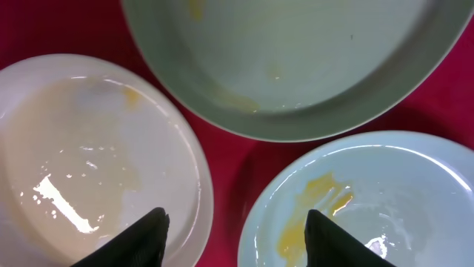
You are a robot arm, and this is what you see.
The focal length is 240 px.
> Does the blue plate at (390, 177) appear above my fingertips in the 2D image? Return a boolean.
True.
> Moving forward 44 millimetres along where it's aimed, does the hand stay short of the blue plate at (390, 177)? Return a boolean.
True
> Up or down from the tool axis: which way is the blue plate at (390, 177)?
Down.
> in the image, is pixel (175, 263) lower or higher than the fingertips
Lower.
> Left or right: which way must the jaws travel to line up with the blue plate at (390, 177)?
Right.
